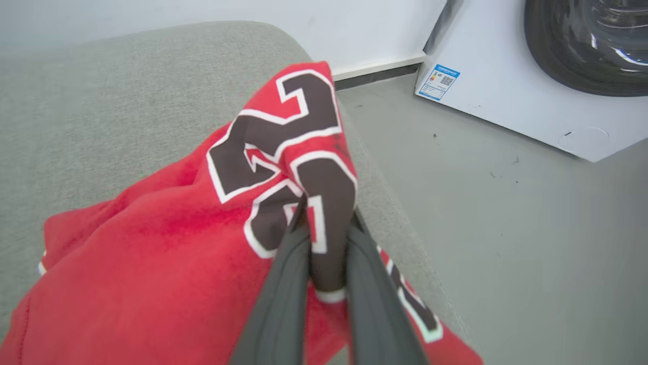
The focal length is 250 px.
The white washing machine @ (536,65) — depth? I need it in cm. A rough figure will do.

The white washing machine @ (536,65) has a depth from the camera of 60 cm.

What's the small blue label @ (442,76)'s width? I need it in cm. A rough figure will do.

A gripper closing on the small blue label @ (442,76) needs an opening of about 8 cm.

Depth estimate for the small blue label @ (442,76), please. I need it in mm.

In camera coordinates, the small blue label @ (442,76) has a depth of 712 mm.

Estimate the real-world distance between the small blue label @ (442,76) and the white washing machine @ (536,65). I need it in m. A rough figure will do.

The actual distance between the small blue label @ (442,76) and the white washing machine @ (536,65) is close to 0.22 m.

